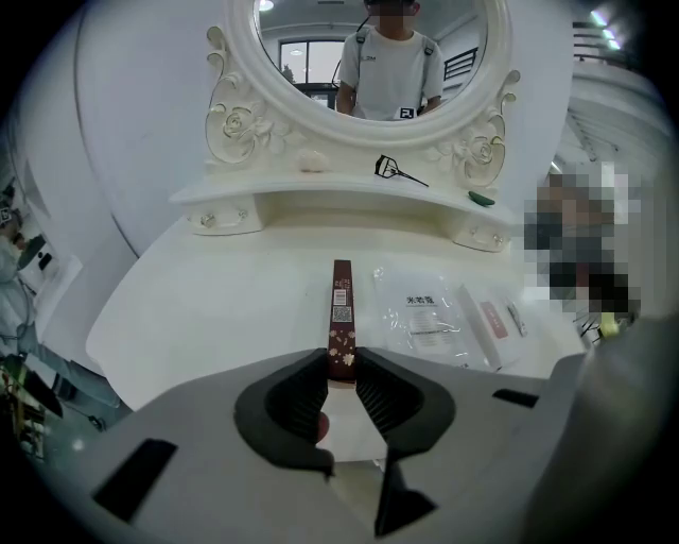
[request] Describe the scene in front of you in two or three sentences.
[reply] My gripper is over a white dressing table that has an ornate mirror with carved flowers on its frame. A slim, dark reddish-brown box with a floral pattern is between my jaws, with a clear plastic packet and a pale box to its right. A shelf below the mirror holds a few small items, and a person in a white T-shirt is reflected in the glass.
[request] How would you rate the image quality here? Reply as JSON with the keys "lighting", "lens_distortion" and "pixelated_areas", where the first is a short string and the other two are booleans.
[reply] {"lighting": "bright", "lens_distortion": true, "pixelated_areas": true}
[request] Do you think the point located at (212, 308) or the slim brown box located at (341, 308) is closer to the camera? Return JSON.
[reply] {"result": "slim brown box"}
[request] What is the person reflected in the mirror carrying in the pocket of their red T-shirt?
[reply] The T-shirt of the person in the mirror is white, not red, and I can't see anything in a pocket.
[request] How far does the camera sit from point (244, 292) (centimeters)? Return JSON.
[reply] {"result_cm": 18.2}
